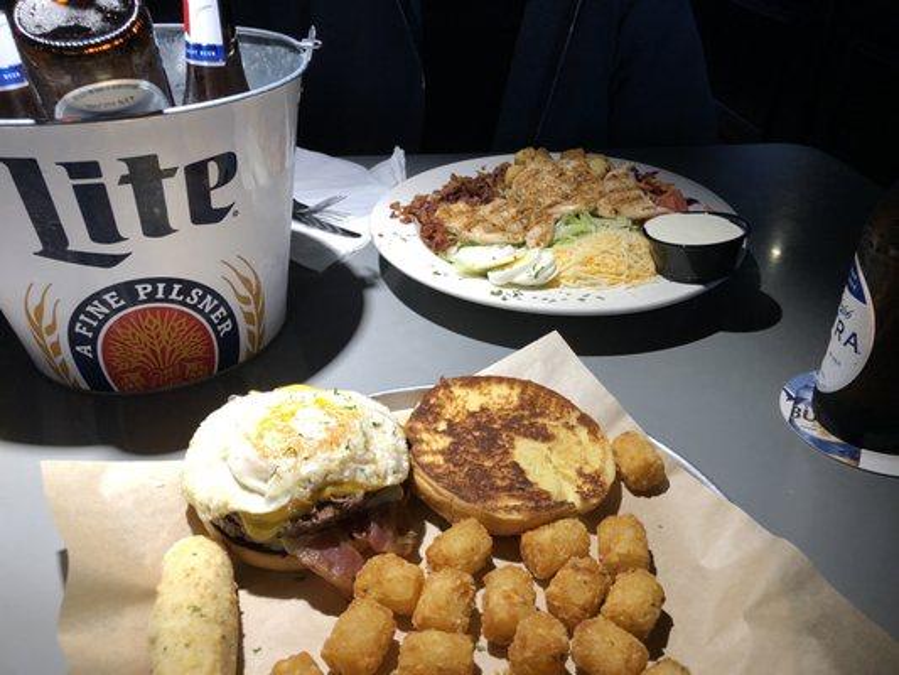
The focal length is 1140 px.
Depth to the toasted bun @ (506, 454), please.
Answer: about 66 cm
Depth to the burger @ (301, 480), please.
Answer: about 60 cm
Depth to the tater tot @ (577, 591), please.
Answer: about 60 cm
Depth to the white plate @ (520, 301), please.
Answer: about 79 cm
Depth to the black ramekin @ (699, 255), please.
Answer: about 80 cm
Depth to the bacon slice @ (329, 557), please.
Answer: about 60 cm
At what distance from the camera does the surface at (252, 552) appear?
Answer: about 61 cm
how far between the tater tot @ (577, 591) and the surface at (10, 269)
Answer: about 36 cm
